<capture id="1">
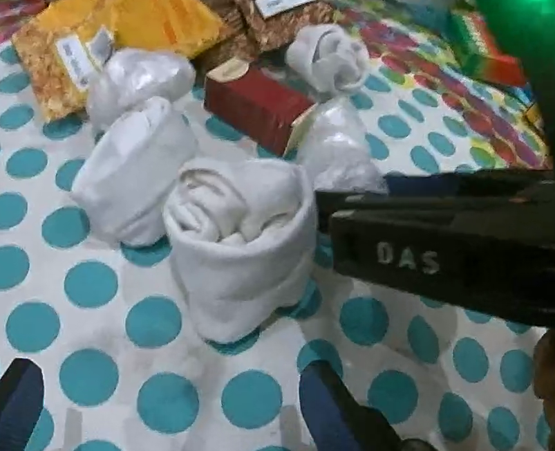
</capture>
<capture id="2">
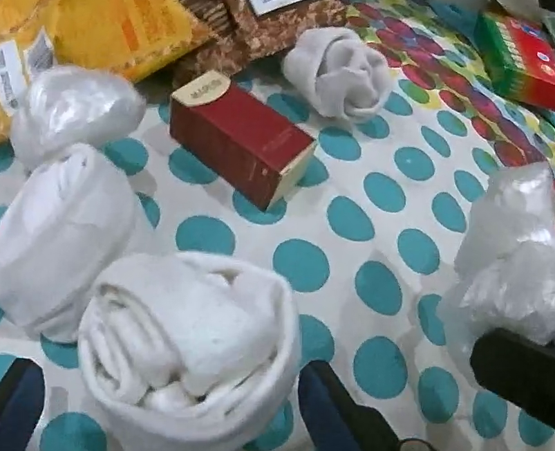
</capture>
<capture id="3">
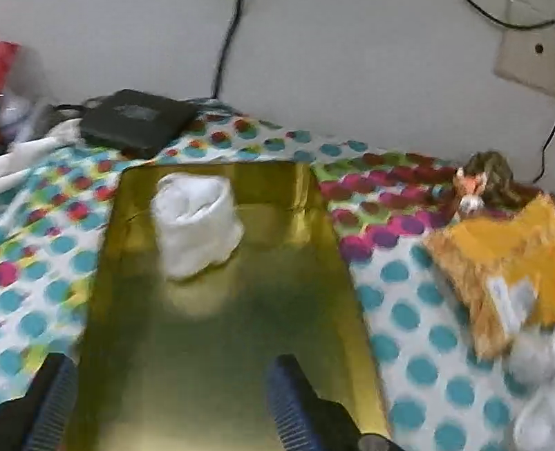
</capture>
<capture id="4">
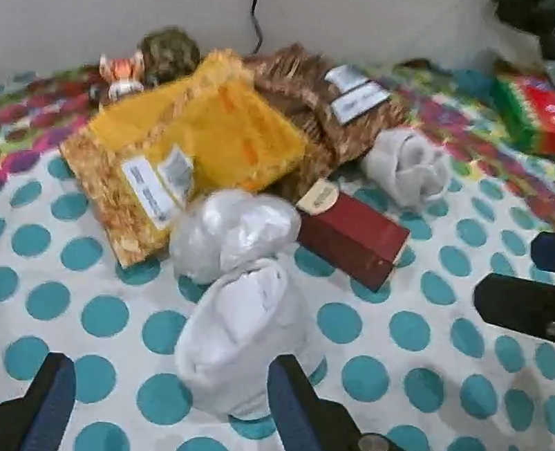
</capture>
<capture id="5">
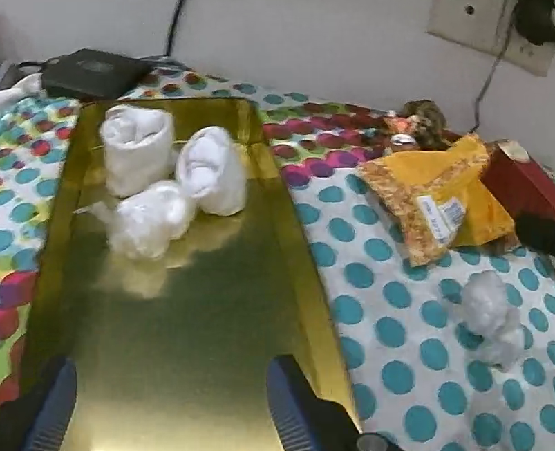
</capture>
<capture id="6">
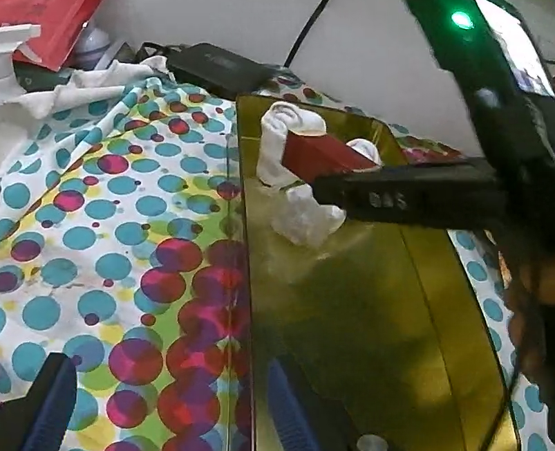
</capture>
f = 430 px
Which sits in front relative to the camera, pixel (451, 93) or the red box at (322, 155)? The red box at (322, 155) is nearer the lens.
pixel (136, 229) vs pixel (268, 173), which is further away Pixel (268, 173) is deeper.
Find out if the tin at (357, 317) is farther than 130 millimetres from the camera yes
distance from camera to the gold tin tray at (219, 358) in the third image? 258 millimetres from the camera.
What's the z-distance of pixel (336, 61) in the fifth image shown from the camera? It's 484 millimetres away.
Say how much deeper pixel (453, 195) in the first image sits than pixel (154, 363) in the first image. Roughly 25 millimetres farther from the camera.
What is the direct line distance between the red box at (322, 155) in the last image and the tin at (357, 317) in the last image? Estimated: 111 millimetres.
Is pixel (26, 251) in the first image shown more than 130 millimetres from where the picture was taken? yes
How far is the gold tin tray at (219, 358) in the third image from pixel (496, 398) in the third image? They're about 199 millimetres apart.
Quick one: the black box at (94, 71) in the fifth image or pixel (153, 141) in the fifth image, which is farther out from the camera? The black box at (94, 71) in the fifth image is deeper.
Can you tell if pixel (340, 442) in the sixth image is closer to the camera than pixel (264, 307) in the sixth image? yes
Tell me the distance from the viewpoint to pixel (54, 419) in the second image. It's about 117 millimetres away.
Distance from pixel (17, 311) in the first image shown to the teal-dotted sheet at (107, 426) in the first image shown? About 65 millimetres apart.
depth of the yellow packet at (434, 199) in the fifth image 340 millimetres from the camera.
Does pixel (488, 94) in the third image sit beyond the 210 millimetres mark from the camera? yes
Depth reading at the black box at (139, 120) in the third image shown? Around 434 millimetres.
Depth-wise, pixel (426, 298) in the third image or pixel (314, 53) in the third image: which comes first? That's pixel (426, 298) in the third image.
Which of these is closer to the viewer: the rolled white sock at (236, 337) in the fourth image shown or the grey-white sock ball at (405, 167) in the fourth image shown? the rolled white sock
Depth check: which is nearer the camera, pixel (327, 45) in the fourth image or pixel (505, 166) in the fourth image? I'd say pixel (505, 166) in the fourth image.
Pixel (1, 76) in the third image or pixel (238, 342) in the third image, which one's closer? Looks like pixel (238, 342) in the third image.
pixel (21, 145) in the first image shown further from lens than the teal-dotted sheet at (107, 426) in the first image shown yes
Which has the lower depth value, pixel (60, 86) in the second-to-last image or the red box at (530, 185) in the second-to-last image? the red box at (530, 185) in the second-to-last image
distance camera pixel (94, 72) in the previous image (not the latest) Looks like 443 millimetres.
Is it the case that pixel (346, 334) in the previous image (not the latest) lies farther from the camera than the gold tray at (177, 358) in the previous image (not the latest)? yes
